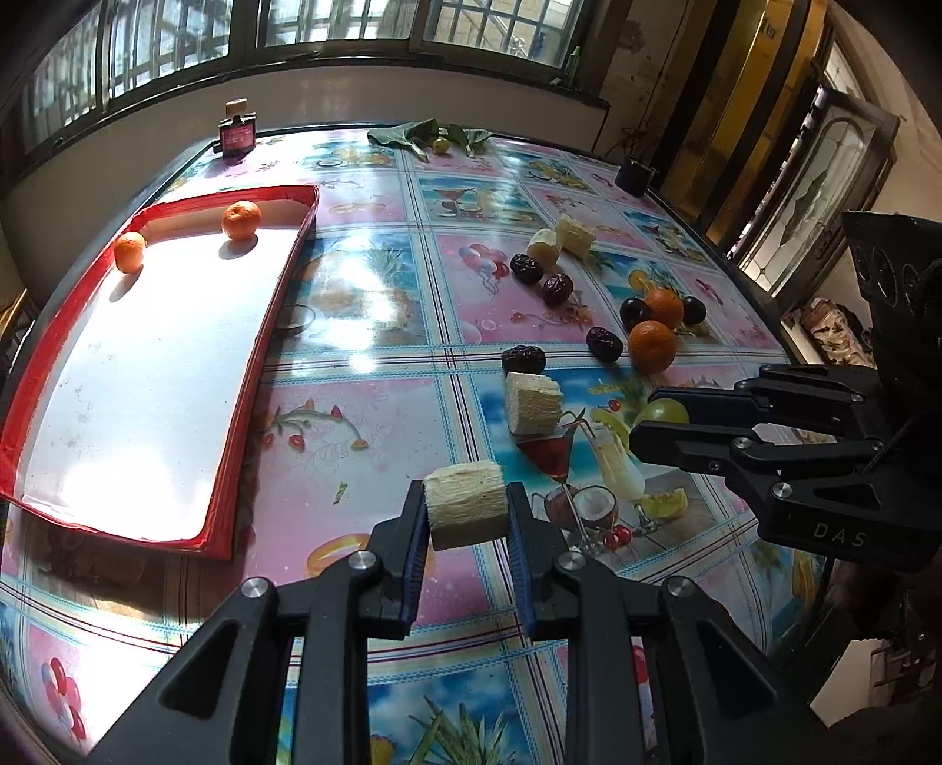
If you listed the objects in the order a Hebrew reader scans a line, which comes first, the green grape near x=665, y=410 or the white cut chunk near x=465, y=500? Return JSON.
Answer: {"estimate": "the green grape"}
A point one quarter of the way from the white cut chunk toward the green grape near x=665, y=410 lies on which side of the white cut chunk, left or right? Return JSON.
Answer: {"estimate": "right"}
